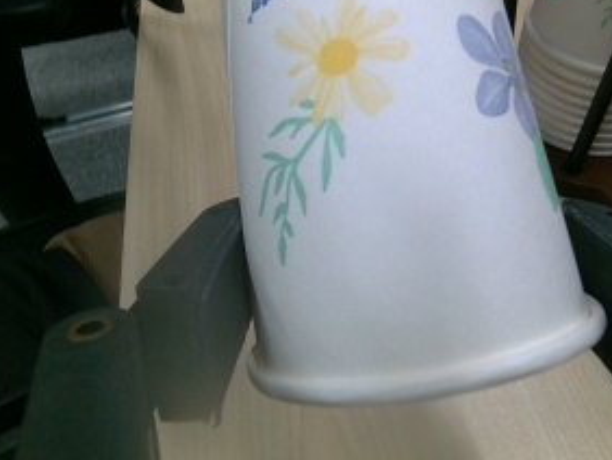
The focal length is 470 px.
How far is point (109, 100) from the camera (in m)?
1.284
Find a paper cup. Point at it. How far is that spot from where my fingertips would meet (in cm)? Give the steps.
Where the fingertips would meet: pixel (403, 226), depth ≈ 11.2 cm
Paper cup: pixel (422, 302), depth ≈ 5.3 cm
Forward = object depth - fingertip depth = 5.3 - 11.2 = -5.9 cm
Right of the fingertips ≈ -0.3 cm
Down from the fingertips ≈ 0.5 cm
Total distance = √(forward² + right² + down²) = √((-5.9)² + (-0.3)² + 0.5²) = 5.9 cm
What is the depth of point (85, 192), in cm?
108.0
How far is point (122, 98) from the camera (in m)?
1.288
